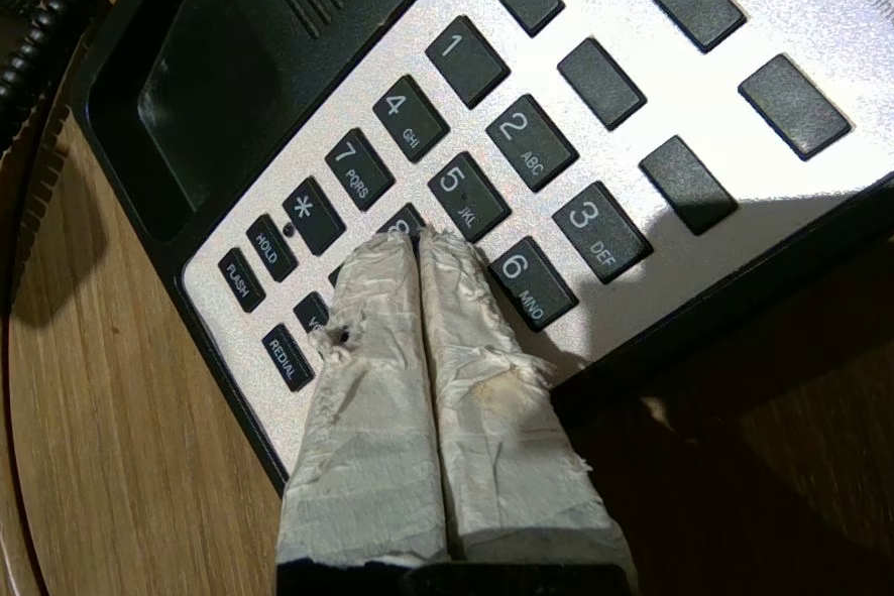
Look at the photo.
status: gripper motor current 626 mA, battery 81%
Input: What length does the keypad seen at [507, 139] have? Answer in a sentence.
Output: It's about 15 millimeters long.
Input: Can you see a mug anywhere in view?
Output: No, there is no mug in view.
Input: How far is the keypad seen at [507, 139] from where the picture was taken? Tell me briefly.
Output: Close to 116 millimeters.
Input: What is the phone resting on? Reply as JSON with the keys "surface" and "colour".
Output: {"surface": "wood", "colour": "brown"}
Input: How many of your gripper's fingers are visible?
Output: Two fingers
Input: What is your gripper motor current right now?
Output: My gripper motor current is 626 mA.
